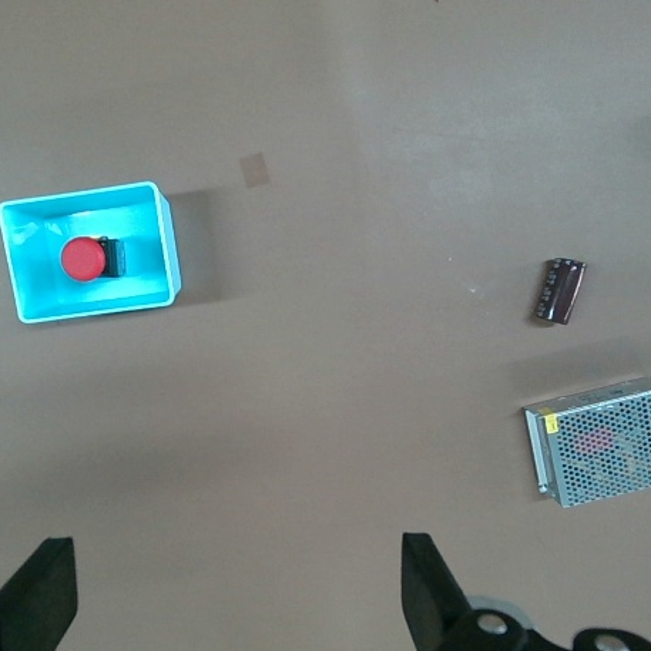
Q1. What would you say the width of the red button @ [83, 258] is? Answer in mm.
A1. 36 mm

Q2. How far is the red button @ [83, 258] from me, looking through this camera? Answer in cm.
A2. 48 cm

